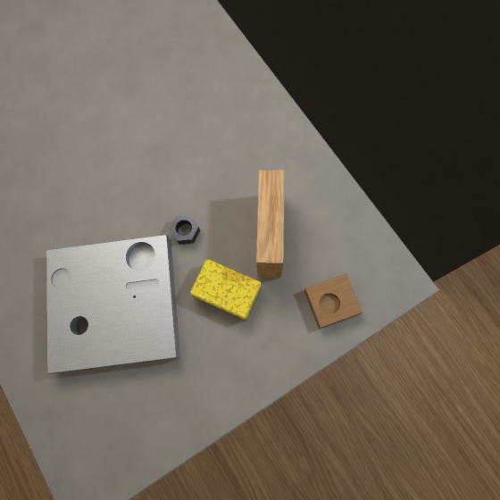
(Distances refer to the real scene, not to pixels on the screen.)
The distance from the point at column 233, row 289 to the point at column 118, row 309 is 16.3 centimetres.
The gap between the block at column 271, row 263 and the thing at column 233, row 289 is 1.1 centimetres.
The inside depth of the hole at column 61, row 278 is 0.4 centimetres.
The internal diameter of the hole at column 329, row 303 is 2.9 centimetres.
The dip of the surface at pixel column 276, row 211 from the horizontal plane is 0°.
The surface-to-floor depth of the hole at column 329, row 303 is 0.9 centimetres.
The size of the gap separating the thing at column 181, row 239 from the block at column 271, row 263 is 8.9 centimetres.
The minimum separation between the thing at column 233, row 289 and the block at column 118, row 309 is 2.7 centimetres.
